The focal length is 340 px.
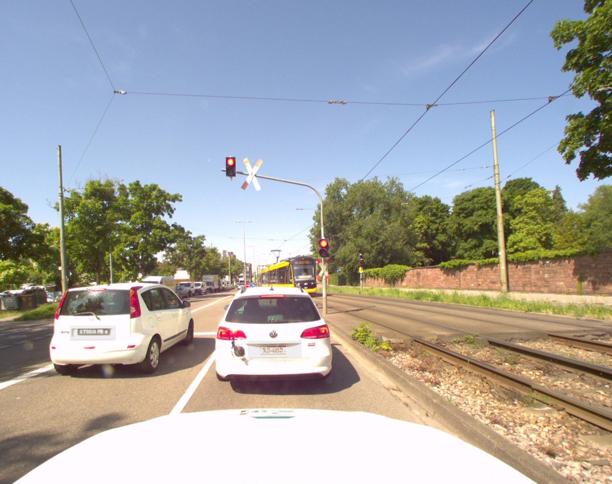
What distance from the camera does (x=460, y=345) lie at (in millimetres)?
7839

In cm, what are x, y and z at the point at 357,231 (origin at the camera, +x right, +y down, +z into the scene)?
(763, -135, 5514)

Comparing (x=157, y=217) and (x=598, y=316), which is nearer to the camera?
(x=598, y=316)

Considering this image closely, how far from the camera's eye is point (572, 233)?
228 feet

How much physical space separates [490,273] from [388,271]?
678 inches

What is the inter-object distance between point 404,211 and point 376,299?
3494 cm

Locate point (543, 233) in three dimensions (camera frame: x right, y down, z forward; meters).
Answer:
(44.68, -1.05, 72.30)

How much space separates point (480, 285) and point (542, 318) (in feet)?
49.0

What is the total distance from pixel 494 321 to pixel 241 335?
340 inches

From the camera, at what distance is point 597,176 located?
1497cm

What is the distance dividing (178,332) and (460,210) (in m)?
86.7

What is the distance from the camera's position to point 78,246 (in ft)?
67.6

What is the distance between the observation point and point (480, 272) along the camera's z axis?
24998 mm

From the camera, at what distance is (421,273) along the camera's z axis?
33.9m

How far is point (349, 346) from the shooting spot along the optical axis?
7.80 meters

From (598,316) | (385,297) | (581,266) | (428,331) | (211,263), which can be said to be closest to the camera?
(428,331)

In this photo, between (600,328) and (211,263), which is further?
(211,263)

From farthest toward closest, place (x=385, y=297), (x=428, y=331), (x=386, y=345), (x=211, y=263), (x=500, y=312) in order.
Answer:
(x=211, y=263), (x=385, y=297), (x=500, y=312), (x=428, y=331), (x=386, y=345)

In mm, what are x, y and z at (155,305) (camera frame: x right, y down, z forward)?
(-2734, 1127, 5761)

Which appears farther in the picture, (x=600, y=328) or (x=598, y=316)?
(x=598, y=316)

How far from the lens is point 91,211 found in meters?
21.8

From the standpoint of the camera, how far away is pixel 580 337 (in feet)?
25.1

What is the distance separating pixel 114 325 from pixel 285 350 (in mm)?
2769
